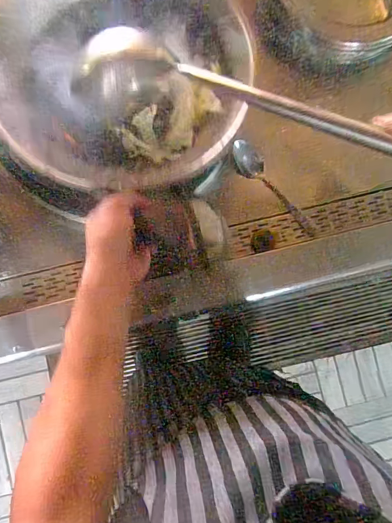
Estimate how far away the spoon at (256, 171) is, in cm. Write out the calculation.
Opposite edges: (233, 142), (313, 237)
True span across the line of sight ≈ 20.6 cm
Span in pixels = √((313 - 233)² + (237 - 142)²) = 124 px
Focal length ≈ 390 px
Depth = focal length · true span / span in pixels = 390 · 20.6 / 124 = 64.8 cm
